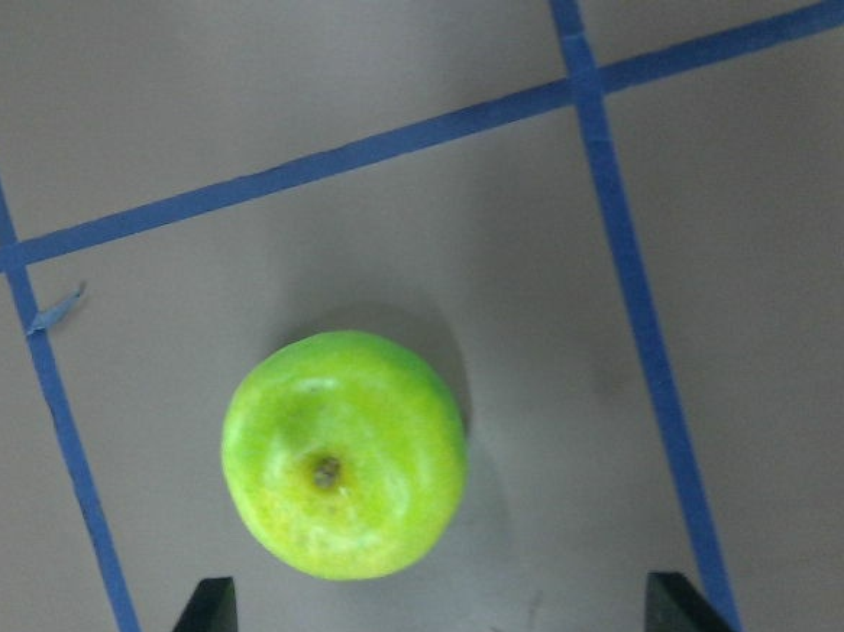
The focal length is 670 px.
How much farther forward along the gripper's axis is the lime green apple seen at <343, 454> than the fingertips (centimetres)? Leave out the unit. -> 5.6
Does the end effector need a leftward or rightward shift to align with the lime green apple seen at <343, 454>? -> left
